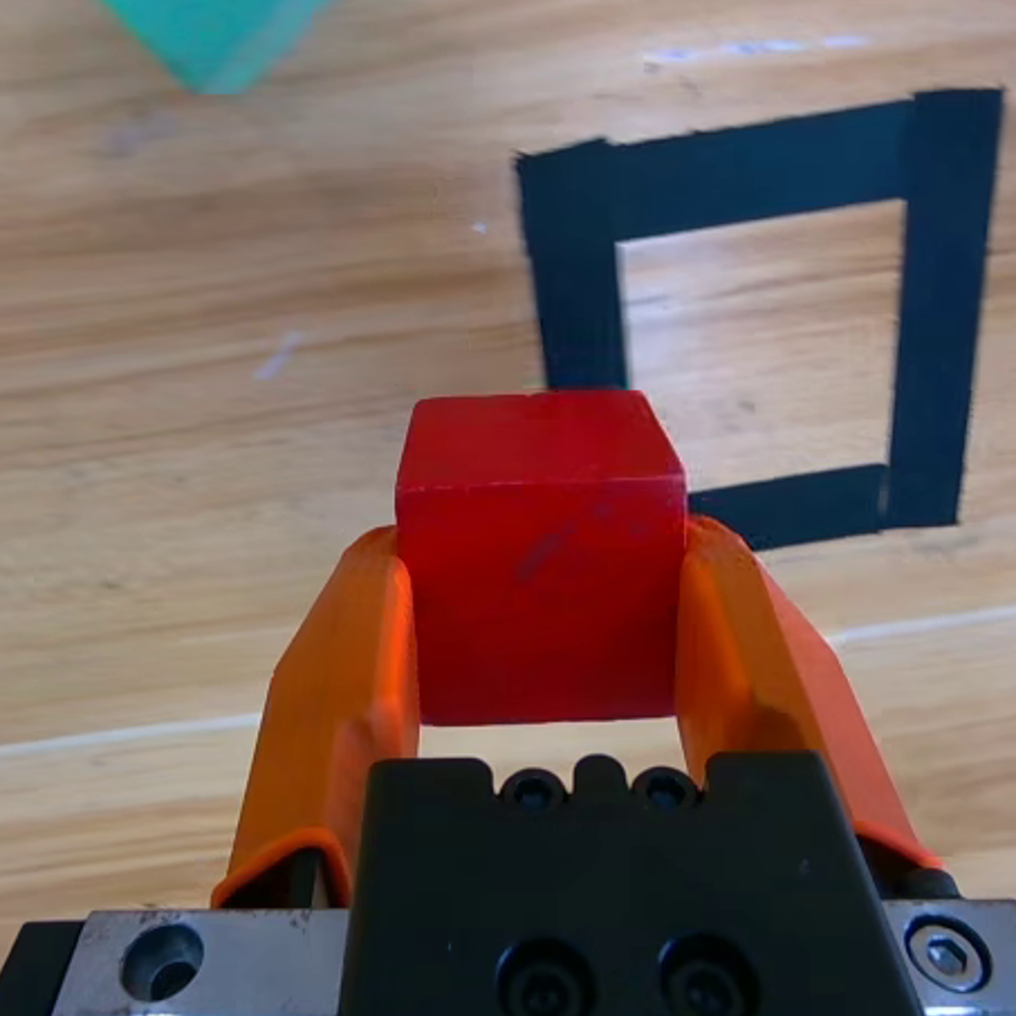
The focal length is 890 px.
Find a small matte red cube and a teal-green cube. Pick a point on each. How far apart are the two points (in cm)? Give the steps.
Small matte red cube: at (539, 499), depth ≈ 12.2 cm
Teal-green cube: at (220, 16), depth ≈ 13.5 cm
Difference across the image ≈ 8.9 cm
Depth difference = 13.5 − 12.2 = 1.3 cm
Total distance = √(difference across the image² + depth difference²) = √(8.9² + 1.3²) = 9.0 cm
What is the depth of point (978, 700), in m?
0.250
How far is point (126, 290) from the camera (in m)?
0.192
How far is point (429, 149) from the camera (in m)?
0.182
